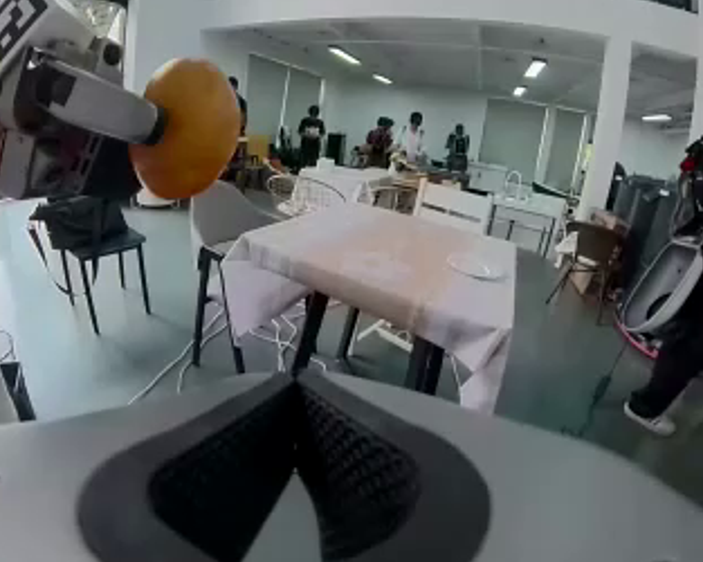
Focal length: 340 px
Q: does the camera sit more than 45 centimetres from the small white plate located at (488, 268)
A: Yes
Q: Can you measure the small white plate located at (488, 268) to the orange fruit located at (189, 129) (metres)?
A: Roughly 0.906 metres in a straight line.
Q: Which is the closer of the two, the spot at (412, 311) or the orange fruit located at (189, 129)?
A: The orange fruit located at (189, 129) sits closer.
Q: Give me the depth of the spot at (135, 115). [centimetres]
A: Roughly 14.3 centimetres from the viewpoint.
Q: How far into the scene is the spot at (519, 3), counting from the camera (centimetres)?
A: Roughly 262.6 centimetres.
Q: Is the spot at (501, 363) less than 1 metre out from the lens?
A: Yes
